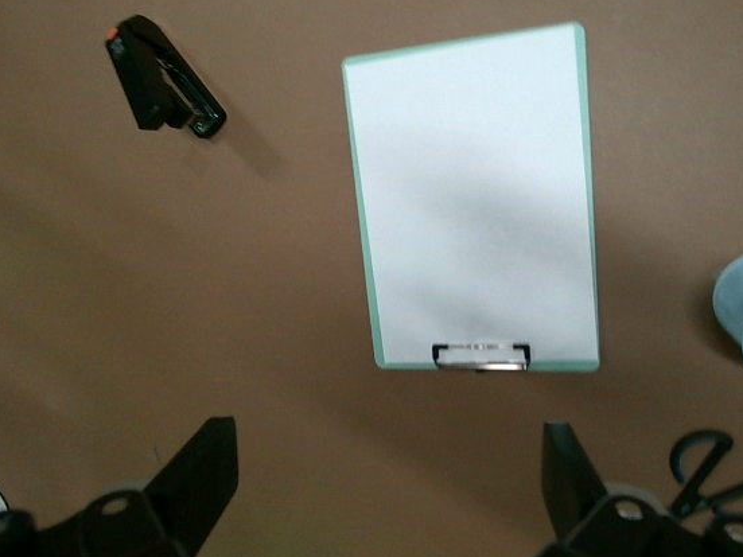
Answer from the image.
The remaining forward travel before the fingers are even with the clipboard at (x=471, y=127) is 32.7 centimetres.
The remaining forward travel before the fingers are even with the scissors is 28.9 centimetres.
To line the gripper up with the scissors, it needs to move 25.5 centimetres right.
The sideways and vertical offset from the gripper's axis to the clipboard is 5.3 centimetres right and 13.0 centimetres up.
